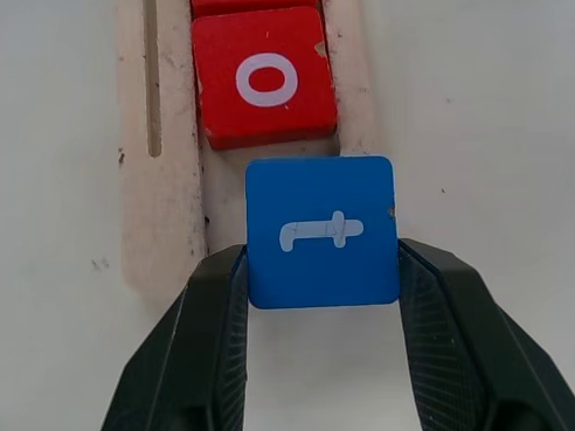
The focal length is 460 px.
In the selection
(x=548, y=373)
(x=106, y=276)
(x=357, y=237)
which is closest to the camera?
(x=548, y=373)

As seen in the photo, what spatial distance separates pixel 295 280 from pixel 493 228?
0.242ft

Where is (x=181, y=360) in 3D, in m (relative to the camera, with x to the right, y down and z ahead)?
(-0.015, 0.020, 0.064)

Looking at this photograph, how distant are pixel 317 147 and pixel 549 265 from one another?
7.9 centimetres

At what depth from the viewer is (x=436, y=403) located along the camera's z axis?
0.244 feet

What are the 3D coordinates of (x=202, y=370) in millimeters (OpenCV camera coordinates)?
(-11, 21, 62)

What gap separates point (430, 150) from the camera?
0.453ft

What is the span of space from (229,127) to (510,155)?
0.087 meters

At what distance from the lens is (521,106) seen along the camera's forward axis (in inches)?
5.60

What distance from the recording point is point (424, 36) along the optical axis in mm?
144

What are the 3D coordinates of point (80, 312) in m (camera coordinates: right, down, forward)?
(-0.059, 0.028, 0.132)

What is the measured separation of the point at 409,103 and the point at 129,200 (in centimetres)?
8.6

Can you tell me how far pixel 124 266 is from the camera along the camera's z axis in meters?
0.114

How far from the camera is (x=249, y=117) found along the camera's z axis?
0.114m

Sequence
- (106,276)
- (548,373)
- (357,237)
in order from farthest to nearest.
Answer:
(106,276) → (357,237) → (548,373)

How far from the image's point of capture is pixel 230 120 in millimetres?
113

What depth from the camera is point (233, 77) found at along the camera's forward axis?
0.116 metres

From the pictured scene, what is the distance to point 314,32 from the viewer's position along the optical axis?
0.118 m

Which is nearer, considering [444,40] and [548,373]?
[548,373]

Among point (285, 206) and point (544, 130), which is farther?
point (544, 130)

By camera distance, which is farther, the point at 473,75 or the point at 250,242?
the point at 473,75

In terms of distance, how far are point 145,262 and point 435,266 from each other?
0.069 m

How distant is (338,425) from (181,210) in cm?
6.9
